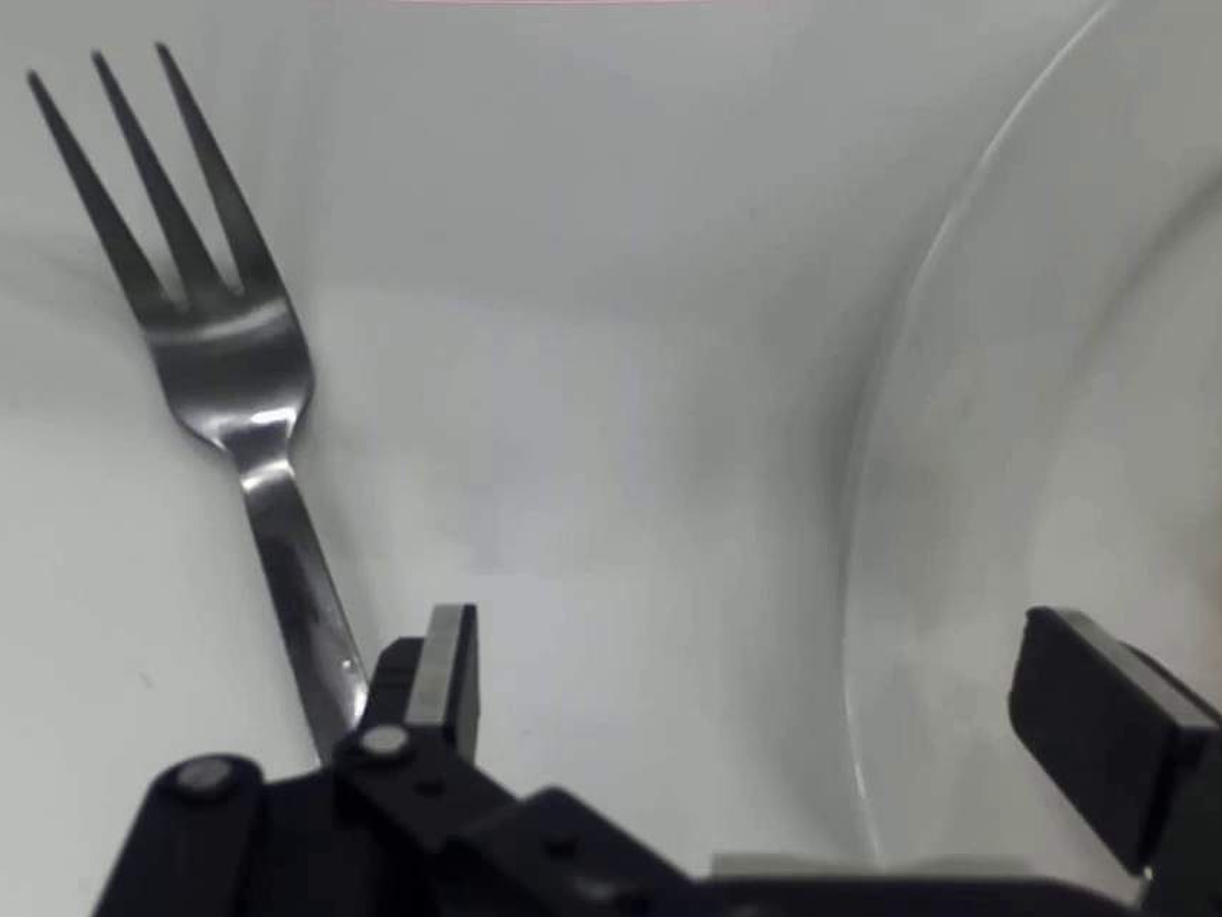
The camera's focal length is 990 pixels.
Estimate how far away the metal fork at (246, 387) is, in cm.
16.8
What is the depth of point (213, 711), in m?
0.178
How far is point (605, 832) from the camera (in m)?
0.092
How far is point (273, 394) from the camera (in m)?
0.170
